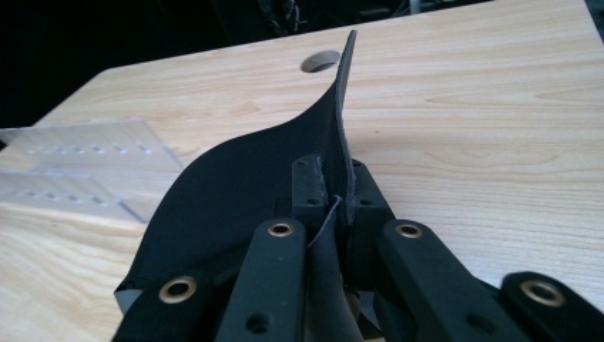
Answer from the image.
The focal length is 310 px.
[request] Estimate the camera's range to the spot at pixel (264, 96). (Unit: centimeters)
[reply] 36.0 centimeters
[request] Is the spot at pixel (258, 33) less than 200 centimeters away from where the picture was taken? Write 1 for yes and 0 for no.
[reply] 1
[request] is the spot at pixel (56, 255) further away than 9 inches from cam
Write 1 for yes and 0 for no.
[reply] 1
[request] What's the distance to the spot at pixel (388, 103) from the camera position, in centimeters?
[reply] 27.6 centimeters
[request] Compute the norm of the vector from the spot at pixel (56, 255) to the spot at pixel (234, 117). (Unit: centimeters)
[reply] 21.5 centimeters
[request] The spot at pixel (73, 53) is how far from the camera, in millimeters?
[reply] 1024 millimeters
